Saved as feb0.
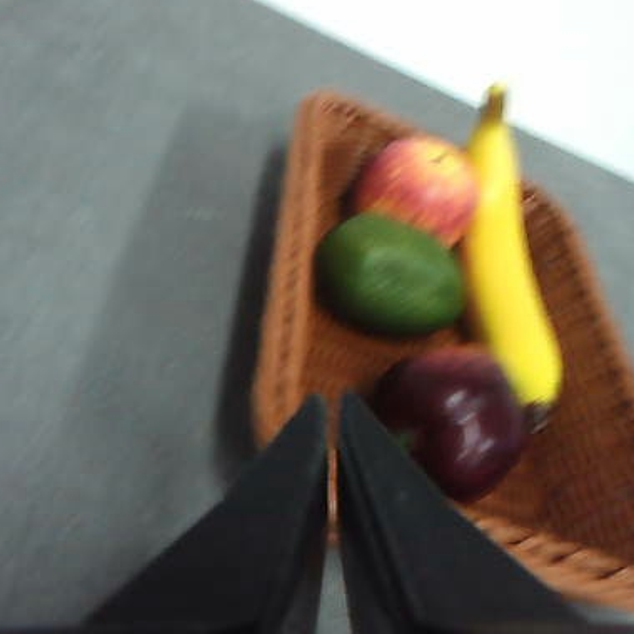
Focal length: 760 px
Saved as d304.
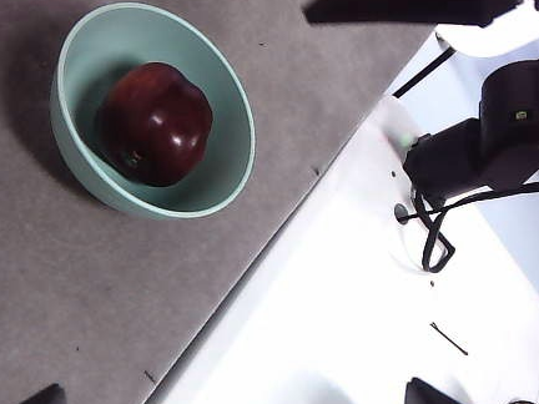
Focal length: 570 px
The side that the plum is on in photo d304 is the left.
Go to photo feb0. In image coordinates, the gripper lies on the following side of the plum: left.
